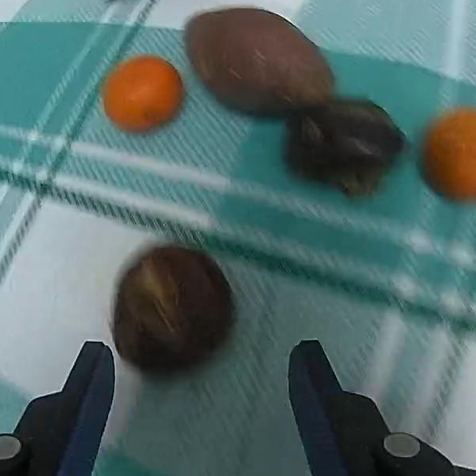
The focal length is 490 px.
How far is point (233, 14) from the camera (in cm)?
16.6
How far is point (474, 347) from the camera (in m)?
0.130
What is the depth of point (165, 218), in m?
0.179
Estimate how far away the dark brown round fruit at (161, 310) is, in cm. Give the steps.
Real size ≈ 3.8 cm
Edge pixels: (112, 307), (234, 316)
Size in pixels = √((234 - 112)² + (316 - 307)²) = 122 px
Distance from the camera = focal length × real size / size in pixels = 490 × 3.8 / 122 = 15.3 cm
